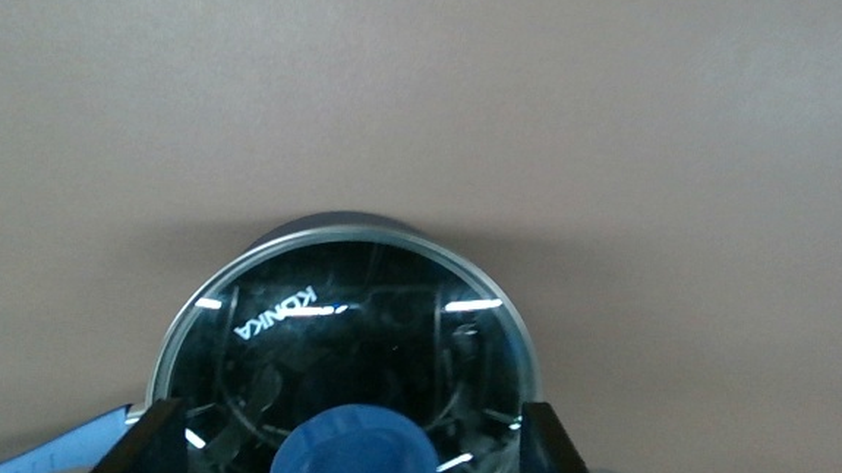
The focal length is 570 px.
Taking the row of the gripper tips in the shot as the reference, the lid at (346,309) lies above it.
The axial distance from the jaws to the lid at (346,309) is 8.3 cm.
